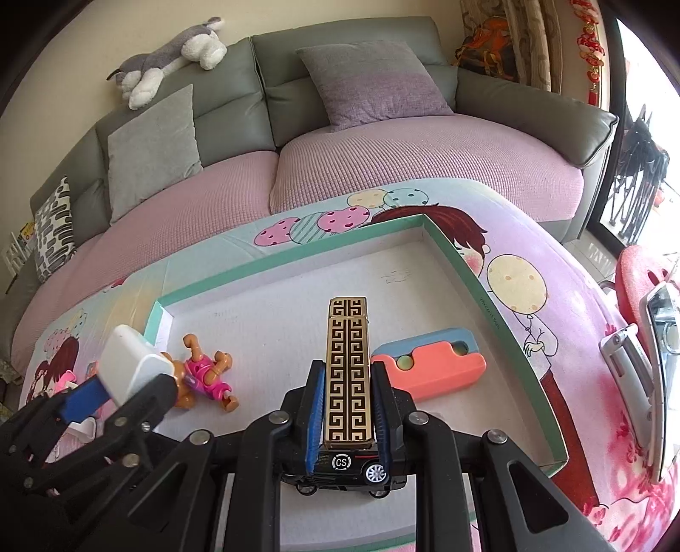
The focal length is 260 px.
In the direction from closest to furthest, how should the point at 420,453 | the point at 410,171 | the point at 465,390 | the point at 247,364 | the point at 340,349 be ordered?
the point at 420,453
the point at 340,349
the point at 465,390
the point at 247,364
the point at 410,171

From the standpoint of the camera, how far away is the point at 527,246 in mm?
216

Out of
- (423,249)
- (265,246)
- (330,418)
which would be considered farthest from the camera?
(265,246)

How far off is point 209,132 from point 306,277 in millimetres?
813

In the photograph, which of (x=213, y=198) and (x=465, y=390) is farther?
(x=213, y=198)

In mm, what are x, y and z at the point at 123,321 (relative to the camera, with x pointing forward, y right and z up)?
(265, -304, -30)

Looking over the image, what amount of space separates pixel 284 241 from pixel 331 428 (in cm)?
24.3

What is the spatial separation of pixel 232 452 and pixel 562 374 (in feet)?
0.662

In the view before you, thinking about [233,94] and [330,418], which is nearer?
[330,418]

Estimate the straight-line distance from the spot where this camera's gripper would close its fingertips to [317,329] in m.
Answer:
0.080

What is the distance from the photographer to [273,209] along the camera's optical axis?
0.442 metres

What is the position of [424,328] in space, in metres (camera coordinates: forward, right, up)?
(0.187, 0.059, -0.021)

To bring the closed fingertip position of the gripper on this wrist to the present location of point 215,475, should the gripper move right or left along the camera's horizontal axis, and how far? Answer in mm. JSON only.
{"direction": "left", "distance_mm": 40}

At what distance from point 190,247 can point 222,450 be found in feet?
1.198

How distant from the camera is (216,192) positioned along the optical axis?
1.624 feet

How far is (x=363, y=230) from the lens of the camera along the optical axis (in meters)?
0.228

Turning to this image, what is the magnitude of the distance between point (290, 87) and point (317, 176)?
574 mm

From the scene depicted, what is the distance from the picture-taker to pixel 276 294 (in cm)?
23.6

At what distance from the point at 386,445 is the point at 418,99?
874 millimetres

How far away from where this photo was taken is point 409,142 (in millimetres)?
461

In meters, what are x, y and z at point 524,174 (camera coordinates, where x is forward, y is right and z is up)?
(0.408, 0.378, 0.265)

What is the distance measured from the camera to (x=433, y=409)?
0.149 metres

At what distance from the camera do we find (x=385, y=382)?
9.8cm

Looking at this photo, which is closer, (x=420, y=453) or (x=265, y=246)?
(x=420, y=453)

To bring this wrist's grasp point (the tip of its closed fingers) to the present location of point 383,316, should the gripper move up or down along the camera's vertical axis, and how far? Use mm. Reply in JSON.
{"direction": "up", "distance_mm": 24}

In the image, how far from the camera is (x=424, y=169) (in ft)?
1.305

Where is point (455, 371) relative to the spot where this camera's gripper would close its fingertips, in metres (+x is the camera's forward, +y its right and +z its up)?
(0.013, 0.065, -0.006)
